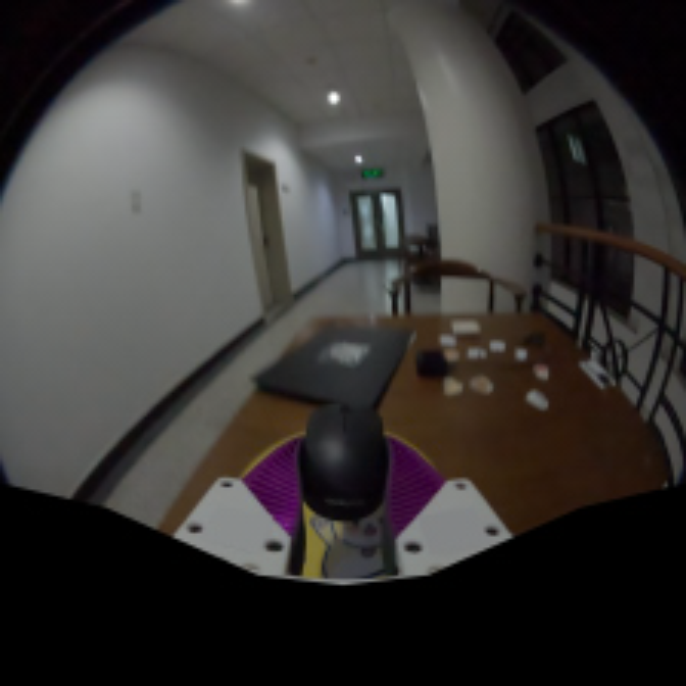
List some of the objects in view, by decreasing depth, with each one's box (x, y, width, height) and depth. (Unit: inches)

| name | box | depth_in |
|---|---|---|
| wooden chair | [389, 260, 138, 55] | 51.0 |
| black laptop | [254, 328, 159, 79] | 19.2 |
| small black box | [416, 349, 31, 28] | 17.0 |
| purple round mat | [245, 438, 199, 101] | 3.8 |

